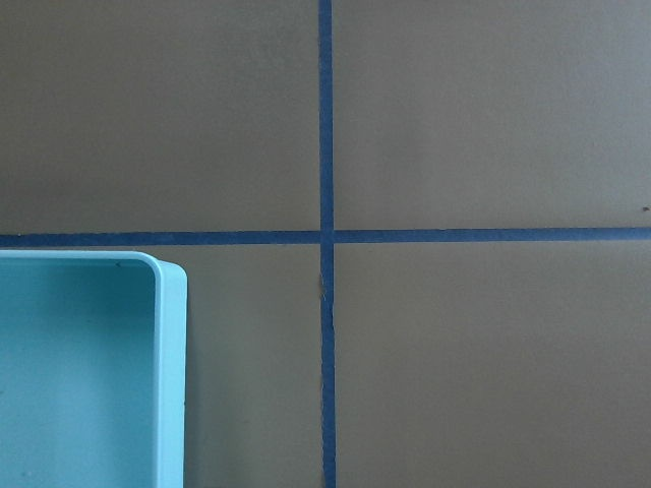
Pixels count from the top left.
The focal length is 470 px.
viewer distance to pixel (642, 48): 387 millimetres
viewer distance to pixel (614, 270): 383 millimetres
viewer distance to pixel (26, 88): 351 millimetres
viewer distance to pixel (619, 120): 385 millimetres
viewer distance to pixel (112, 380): 347 millimetres
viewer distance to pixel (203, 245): 360 millimetres
